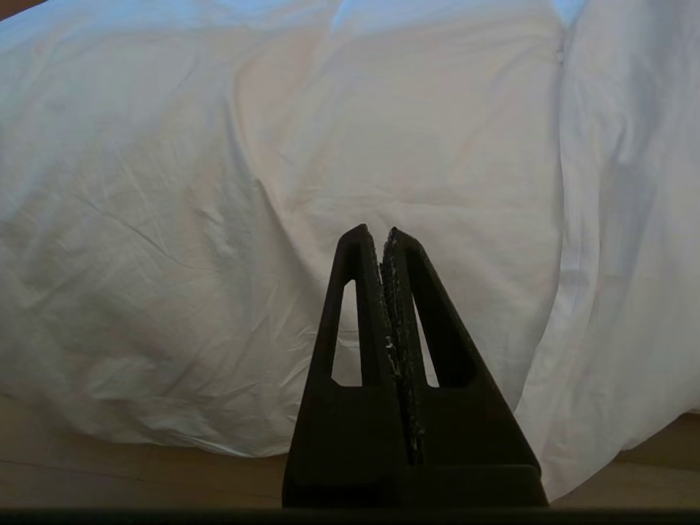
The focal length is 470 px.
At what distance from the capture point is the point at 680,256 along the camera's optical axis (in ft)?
1.18

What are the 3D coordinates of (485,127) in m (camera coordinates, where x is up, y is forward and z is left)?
(0.128, 0.442, -0.127)

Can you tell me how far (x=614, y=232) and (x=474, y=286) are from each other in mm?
119

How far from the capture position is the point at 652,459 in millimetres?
726

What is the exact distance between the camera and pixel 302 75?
49.5 centimetres

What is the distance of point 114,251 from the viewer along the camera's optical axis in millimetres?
466

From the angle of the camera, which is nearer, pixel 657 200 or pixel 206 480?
pixel 657 200

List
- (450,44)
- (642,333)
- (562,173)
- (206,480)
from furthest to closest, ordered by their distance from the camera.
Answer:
(206,480), (450,44), (562,173), (642,333)

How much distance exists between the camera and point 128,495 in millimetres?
767

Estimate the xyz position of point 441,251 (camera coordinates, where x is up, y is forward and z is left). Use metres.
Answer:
(0.009, 0.412, -0.079)

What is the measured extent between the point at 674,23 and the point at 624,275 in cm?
28.5

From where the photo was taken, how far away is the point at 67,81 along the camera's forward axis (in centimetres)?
48.6

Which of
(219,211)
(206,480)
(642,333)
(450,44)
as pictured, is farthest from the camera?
(206,480)

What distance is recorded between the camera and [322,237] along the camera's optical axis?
0.43 metres

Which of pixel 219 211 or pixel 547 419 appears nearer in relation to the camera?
pixel 547 419

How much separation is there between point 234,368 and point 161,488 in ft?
1.42

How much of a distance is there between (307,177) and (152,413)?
36.3 centimetres

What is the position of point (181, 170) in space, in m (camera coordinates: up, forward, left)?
(0.088, 0.448, 0.162)

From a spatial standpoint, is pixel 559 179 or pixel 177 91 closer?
pixel 559 179

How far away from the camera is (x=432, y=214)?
41.5cm

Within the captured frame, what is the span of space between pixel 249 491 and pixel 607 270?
65.6 centimetres

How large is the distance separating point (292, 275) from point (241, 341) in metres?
0.10

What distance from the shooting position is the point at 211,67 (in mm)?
479
